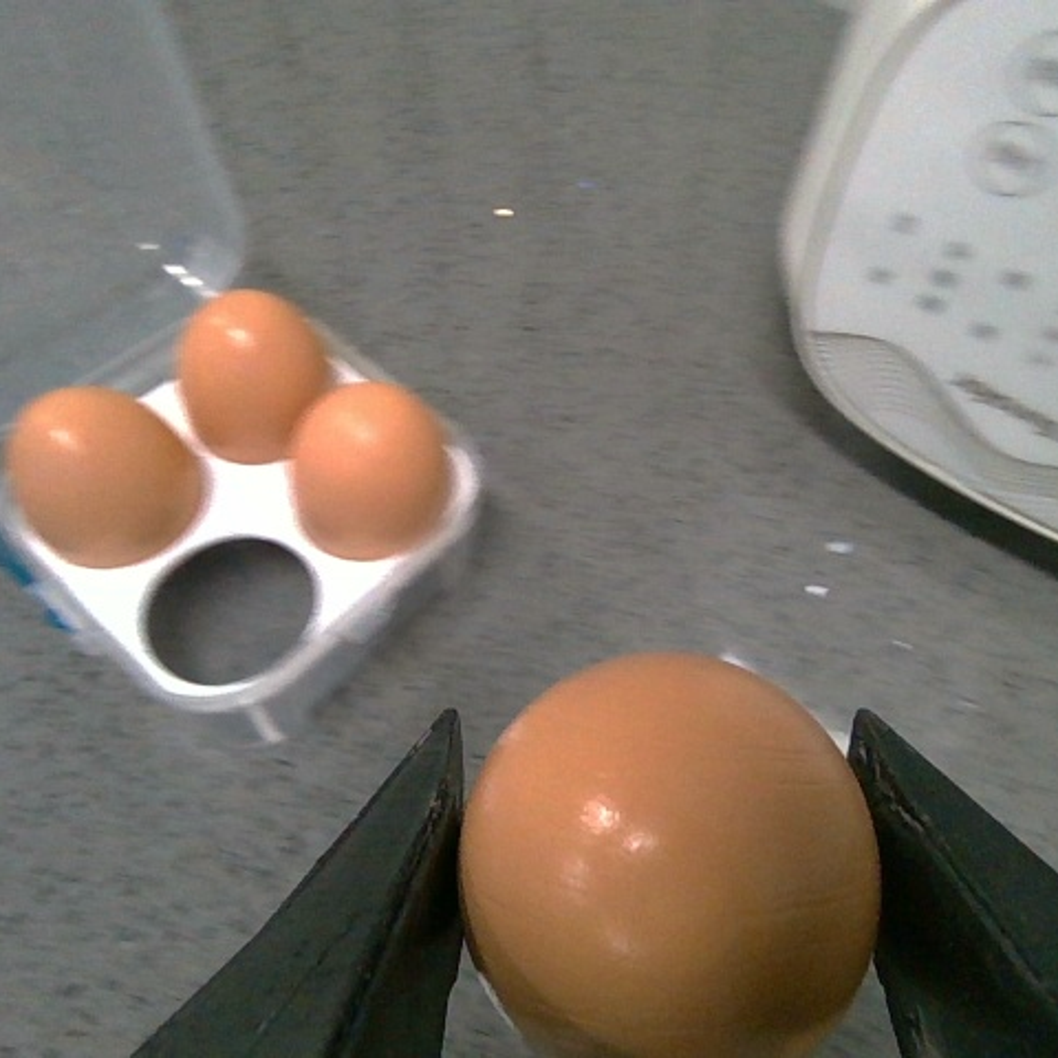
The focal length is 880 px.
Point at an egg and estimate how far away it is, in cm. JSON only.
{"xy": [673, 869], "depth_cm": 7.3}
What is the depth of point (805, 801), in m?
0.077
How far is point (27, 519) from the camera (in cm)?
21.7
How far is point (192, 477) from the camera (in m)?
0.232
